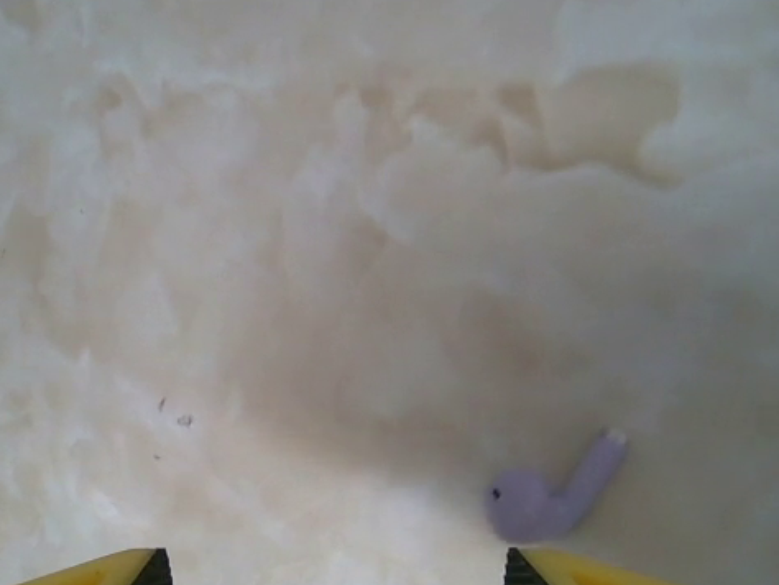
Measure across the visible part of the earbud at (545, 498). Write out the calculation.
True size ≈ 2.9 cm
Opposite edges: (490, 521), (615, 470)
Apparent size = √((615 - 490)² + (521 - 470)²) = 135 px
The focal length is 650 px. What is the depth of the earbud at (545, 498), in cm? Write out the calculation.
Distance from the camera = focal length × true size / apparent size = 650 × 2.9 / 135 = 14.0 cm
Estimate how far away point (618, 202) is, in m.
0.140
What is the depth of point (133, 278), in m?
0.197
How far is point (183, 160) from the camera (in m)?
0.194
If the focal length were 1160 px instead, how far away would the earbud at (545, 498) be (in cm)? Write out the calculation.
Distance from the camera = focal length × true size / apparent size = 1160 × 2.9 / 135 = 24.9 cm
